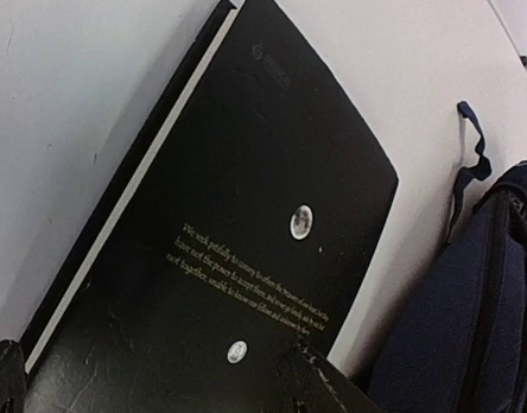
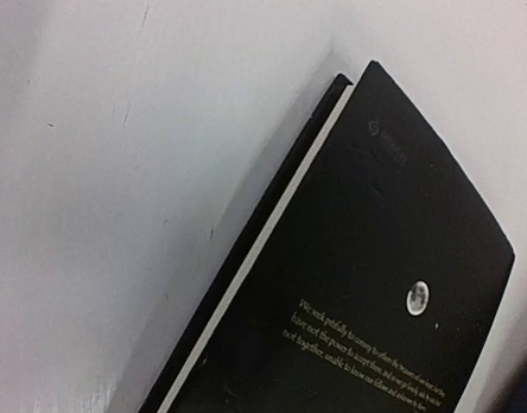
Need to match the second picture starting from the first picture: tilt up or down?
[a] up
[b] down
[a]
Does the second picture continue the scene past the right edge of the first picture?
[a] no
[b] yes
[a]
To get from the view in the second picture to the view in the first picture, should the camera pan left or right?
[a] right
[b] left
[a]
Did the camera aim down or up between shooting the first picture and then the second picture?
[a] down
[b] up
[b]
